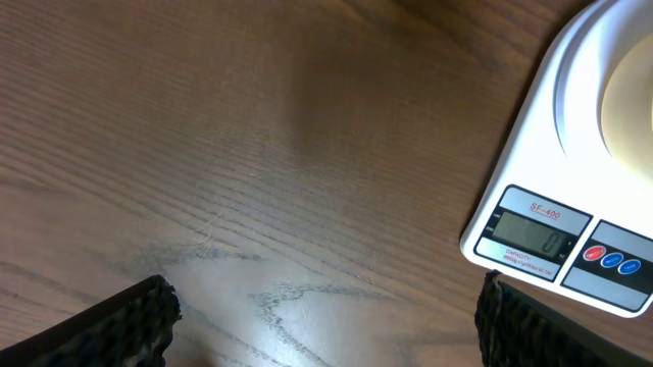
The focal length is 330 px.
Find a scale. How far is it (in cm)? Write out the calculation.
Pixel: (558, 230)
Edges: (557, 36), (557, 293)
Size in pixels = 293 − 36 = 257 px
Actual size ≈ 18.0 cm
Depth = focal length × actual size ÷ size in pixels = 330 × 18.0 ÷ 257 = 23.1 cm
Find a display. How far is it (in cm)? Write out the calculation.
Pixel: (538, 239)
Edges: (524, 248), (534, 222)
Size in pixels = √((534 − 524)² + (248 − 222)²) = 28 px
Actual size ≈ 1.9 cm
Depth = focal length × actual size ÷ size in pixels = 330 × 1.9 ÷ 28 = 22.4 cm
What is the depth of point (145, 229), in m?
0.24
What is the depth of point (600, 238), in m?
0.23
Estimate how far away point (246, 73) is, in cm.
22.5
